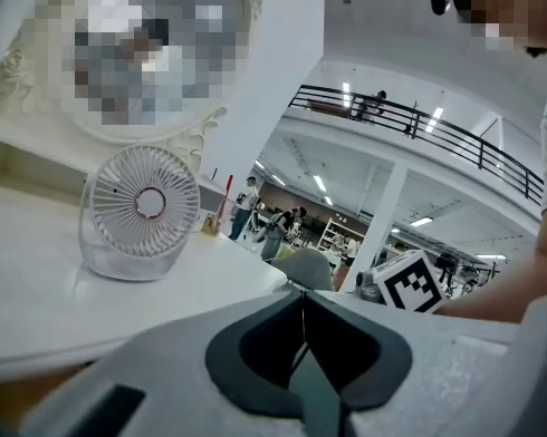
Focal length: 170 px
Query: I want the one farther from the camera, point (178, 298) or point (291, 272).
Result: point (291, 272)
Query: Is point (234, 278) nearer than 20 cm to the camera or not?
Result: no
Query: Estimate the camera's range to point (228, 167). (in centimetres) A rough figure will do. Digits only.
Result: 70
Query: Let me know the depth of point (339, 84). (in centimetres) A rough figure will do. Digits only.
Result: 350
